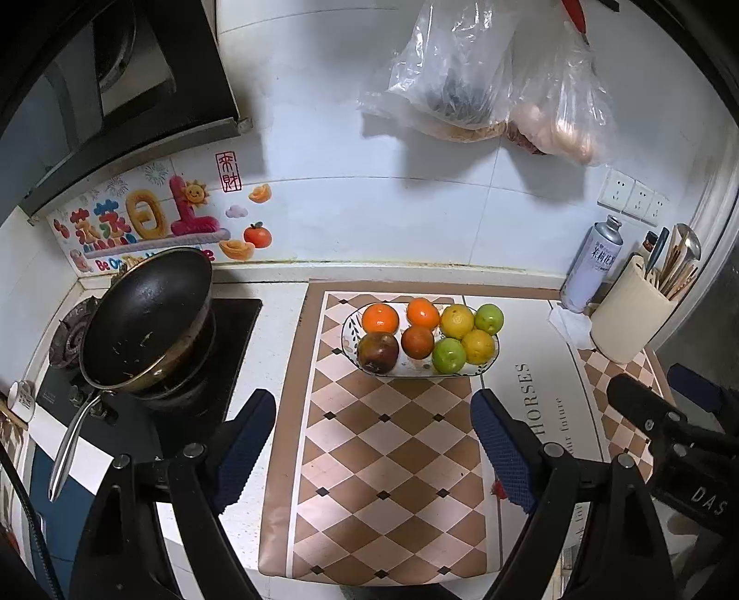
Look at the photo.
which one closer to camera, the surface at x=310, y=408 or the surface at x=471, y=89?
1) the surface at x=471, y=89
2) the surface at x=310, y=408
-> 1) the surface at x=471, y=89
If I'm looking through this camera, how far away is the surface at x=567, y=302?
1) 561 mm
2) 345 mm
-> 1) 561 mm
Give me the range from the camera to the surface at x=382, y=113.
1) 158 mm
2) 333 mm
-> 2) 333 mm
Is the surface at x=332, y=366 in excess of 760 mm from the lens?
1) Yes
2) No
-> 2) No
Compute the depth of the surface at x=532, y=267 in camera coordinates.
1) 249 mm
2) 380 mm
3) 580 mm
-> 3) 580 mm
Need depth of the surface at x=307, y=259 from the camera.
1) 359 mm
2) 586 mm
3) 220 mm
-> 2) 586 mm
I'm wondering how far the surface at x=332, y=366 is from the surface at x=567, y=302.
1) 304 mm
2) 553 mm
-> 2) 553 mm
